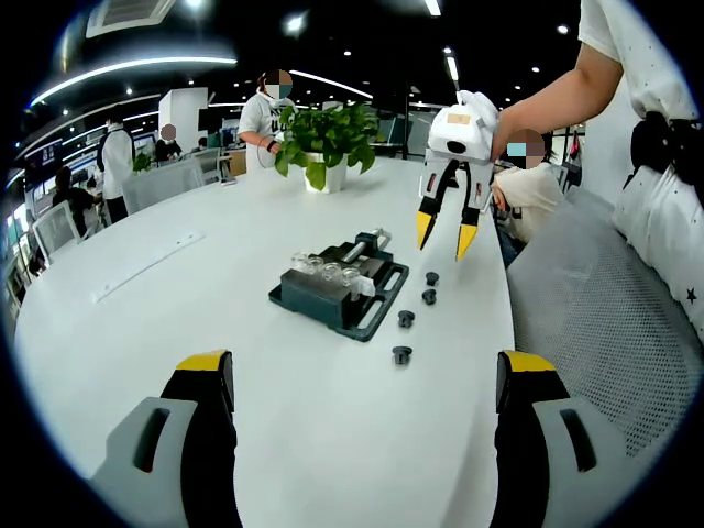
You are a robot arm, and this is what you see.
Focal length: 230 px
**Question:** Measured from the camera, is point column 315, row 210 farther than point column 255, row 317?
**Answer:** Yep.

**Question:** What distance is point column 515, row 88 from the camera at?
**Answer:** About 327.3 cm.

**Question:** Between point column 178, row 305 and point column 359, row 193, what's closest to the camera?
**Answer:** Point column 178, row 305.

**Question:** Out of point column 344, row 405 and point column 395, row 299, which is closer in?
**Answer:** Point column 344, row 405.

